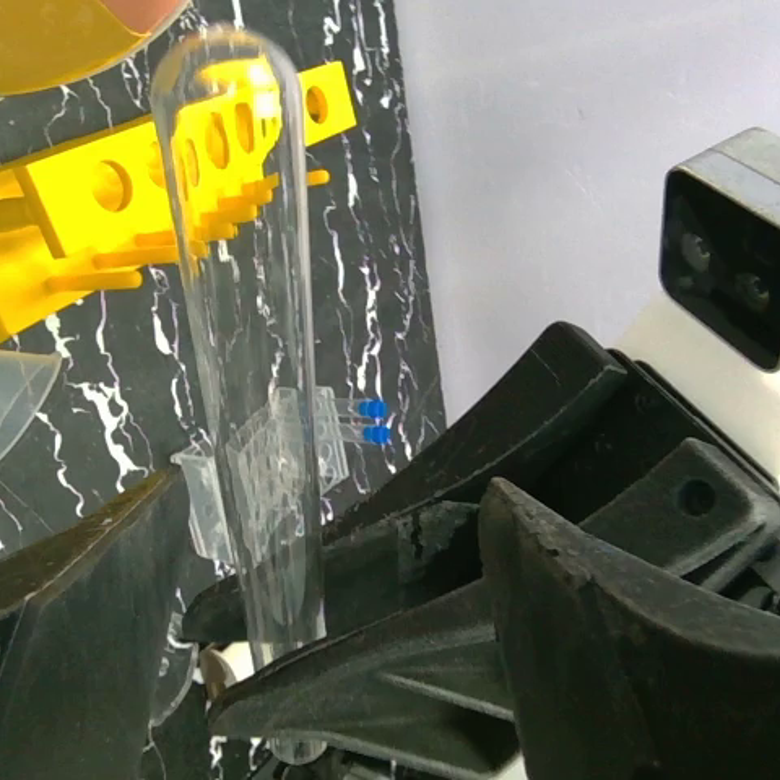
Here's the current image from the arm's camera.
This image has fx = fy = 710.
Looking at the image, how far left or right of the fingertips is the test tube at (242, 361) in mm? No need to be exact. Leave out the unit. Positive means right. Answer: -12
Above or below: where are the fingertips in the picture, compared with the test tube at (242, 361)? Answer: below
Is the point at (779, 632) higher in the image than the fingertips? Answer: no
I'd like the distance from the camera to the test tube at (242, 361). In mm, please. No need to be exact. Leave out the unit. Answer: 105
